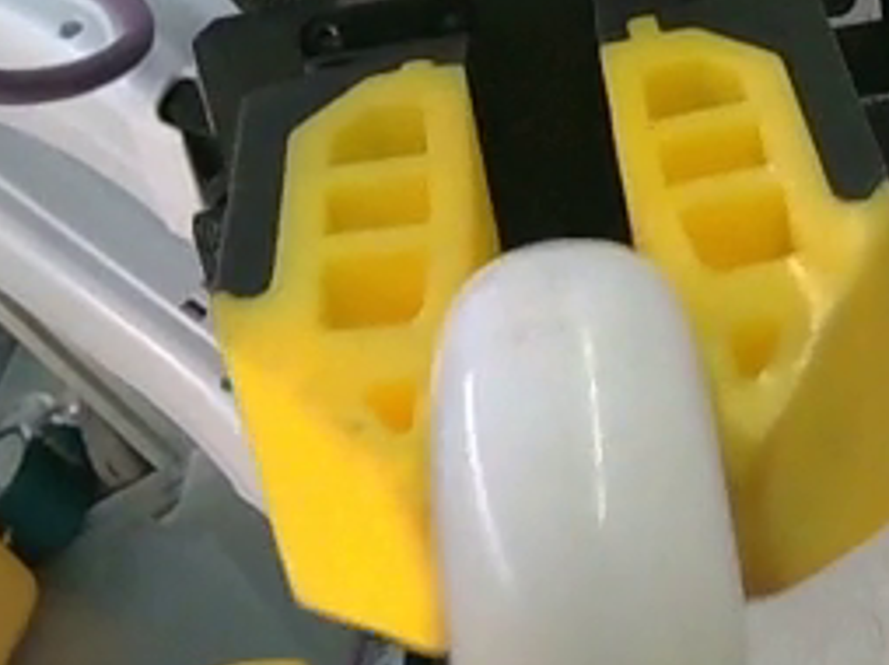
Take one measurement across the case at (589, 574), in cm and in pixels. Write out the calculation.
Real span ≈ 2.1 cm
Endpoints: (440, 599), (737, 550)
Apparent span = √((737 - 440)² + (599 - 550)²) = 301 px
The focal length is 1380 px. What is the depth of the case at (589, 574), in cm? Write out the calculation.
Depth = focal length × real span / apparent span = 1380 × 2.1 / 301 = 9.6 cm
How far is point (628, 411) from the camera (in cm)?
9.7
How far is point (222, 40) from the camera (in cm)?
17.5
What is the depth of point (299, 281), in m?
0.130
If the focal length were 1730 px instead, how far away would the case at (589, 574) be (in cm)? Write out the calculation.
Depth = focal length × real span / apparent span = 1730 × 2.1 / 301 = 12.1 cm
